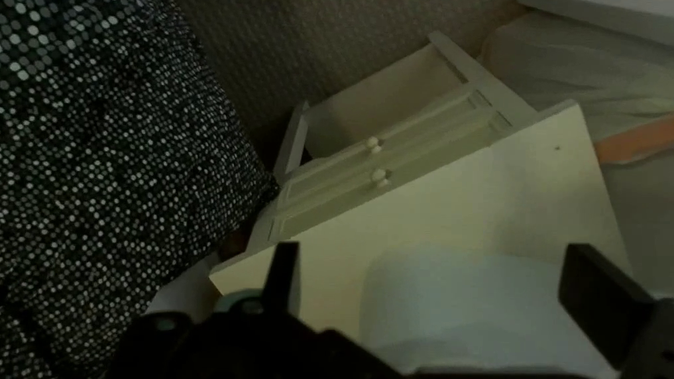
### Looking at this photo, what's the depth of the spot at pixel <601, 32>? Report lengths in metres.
0.695

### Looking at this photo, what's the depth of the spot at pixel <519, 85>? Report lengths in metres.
0.835

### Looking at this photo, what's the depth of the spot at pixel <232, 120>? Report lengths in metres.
0.608

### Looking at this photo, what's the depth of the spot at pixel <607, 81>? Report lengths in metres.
0.656

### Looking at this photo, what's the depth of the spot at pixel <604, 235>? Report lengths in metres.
0.482

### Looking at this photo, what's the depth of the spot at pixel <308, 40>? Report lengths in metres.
1.072

